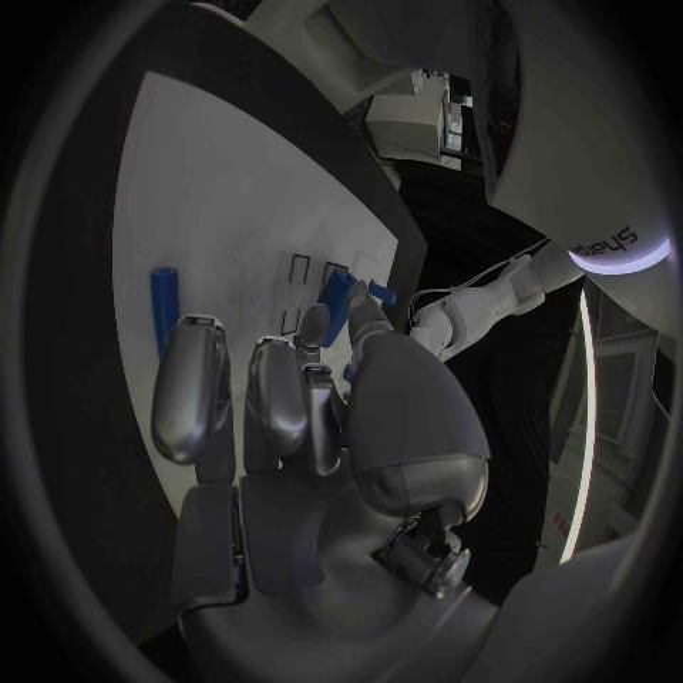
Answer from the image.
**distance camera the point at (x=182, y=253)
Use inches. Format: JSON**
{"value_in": 3.2}

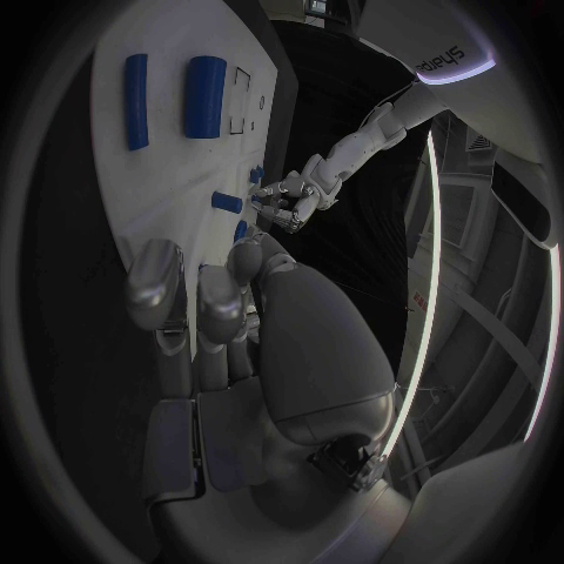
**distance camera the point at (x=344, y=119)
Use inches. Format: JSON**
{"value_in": 36.0}

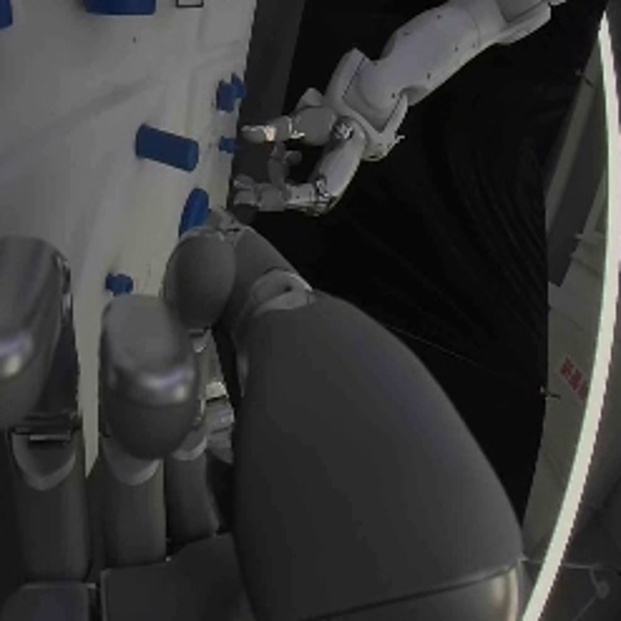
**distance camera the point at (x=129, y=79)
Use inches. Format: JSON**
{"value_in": 6.3}

